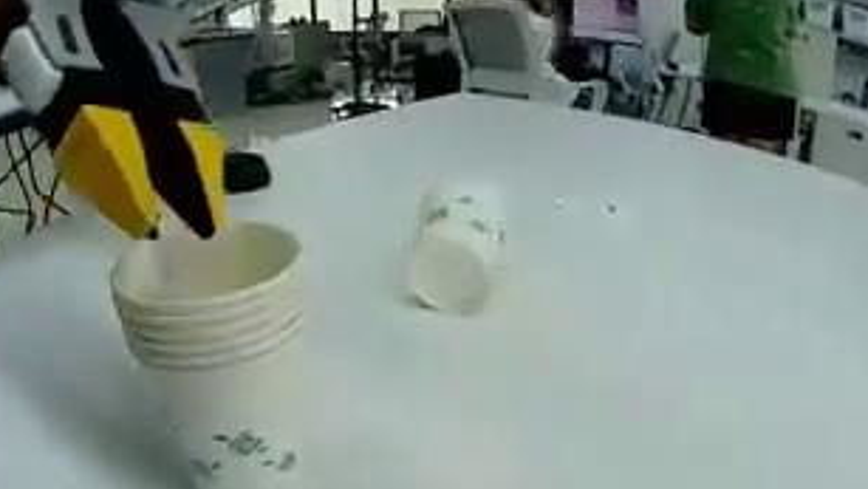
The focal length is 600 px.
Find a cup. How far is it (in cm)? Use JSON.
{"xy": [456, 255], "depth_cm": 36.8}
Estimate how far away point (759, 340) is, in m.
0.357
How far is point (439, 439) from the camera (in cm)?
28.9
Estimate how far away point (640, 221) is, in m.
0.549
